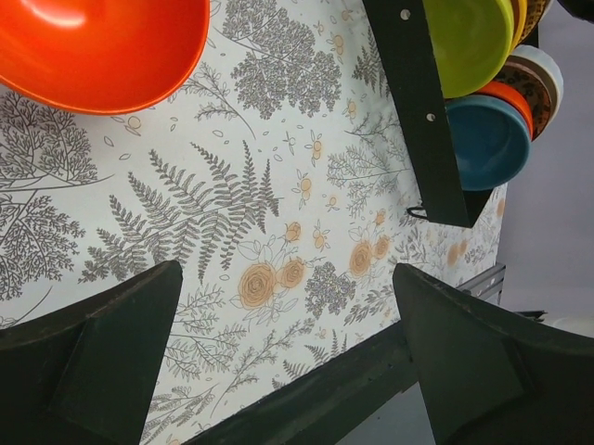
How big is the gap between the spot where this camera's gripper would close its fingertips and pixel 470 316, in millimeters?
76

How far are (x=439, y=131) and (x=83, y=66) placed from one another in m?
0.297

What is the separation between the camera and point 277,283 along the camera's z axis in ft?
1.064

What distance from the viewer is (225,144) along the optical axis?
0.263 m

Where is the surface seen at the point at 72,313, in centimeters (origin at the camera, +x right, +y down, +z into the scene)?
(-5.4, 2.2, 9.0)

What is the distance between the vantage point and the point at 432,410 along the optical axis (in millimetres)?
111

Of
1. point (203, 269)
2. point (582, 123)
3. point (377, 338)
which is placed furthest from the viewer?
point (582, 123)

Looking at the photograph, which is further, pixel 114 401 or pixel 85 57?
pixel 85 57

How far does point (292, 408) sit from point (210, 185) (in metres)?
0.250

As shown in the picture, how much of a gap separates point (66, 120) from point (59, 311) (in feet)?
0.465

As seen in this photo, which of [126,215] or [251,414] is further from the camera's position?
[251,414]

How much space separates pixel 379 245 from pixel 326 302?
10.2cm

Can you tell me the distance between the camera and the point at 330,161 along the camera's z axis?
34.5cm

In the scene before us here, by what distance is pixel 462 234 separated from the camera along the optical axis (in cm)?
60.5

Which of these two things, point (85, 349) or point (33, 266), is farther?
point (33, 266)

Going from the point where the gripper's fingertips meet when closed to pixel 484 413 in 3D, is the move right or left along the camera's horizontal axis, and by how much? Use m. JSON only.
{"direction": "right", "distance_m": 0.045}

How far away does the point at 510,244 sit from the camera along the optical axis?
0.775 metres

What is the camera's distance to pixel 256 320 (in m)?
0.314

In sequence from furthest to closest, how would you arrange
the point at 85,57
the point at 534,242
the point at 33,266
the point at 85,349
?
the point at 534,242, the point at 33,266, the point at 85,57, the point at 85,349

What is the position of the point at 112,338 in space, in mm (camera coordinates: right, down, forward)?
(-46, 29, 93)

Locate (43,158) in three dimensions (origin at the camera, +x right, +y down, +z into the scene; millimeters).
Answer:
(-130, -35, 189)

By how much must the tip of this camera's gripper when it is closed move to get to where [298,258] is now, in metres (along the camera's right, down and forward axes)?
(0.009, 0.012, 0.187)

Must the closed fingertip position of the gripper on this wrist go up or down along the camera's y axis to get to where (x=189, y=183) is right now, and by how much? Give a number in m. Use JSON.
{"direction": "up", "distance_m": 0.047}

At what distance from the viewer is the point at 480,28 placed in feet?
1.001

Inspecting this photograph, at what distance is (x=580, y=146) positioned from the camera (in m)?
0.664

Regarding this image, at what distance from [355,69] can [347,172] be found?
0.323ft

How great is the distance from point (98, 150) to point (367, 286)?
0.318 metres
